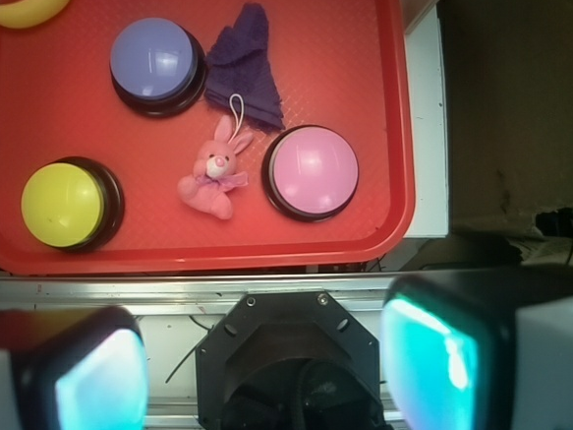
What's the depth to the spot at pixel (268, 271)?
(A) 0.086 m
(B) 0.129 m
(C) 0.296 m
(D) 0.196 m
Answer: C
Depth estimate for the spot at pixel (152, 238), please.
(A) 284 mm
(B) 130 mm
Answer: A
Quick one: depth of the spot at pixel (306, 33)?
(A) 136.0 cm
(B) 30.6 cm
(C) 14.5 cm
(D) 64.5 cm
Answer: B
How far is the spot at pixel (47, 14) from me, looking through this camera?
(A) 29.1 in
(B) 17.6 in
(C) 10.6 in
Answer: C
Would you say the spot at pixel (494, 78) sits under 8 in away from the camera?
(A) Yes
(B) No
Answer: B
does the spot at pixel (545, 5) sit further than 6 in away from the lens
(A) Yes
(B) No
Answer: A
